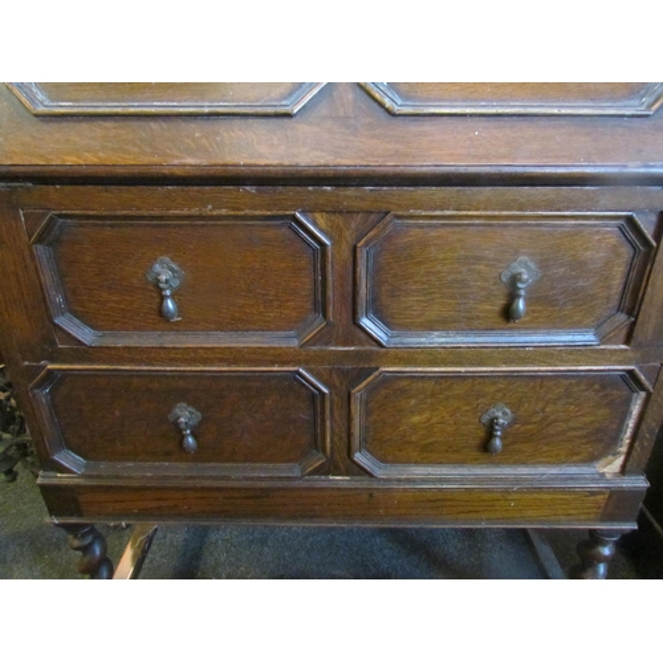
> what is distance of the turned leg at (90,550) to the camera
[centimeters] Number only.
104.2
> I'm about to grab the turned leg at (90,550). How wide is it (centimeters)? Number only.
4.6
> Depth of the metal drawer handle at (519,284) from the viewer (centimeters)? Number only.
81.9
> How long is the metal drawer handle at (519,284) at its longest point (centimeters)? Number only.
7.2
